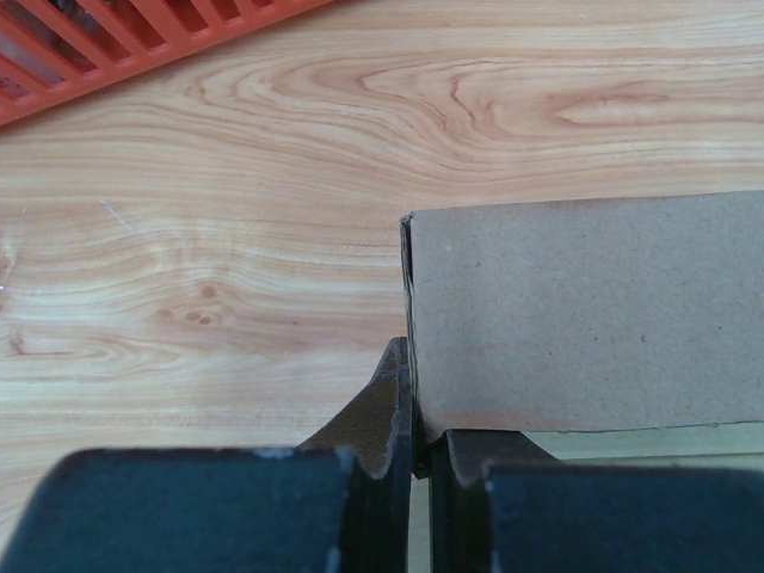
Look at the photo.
Relative to the fingertips, the closer of the red basket at (11, 56) and the cardboard at (703, 309) is the cardboard.
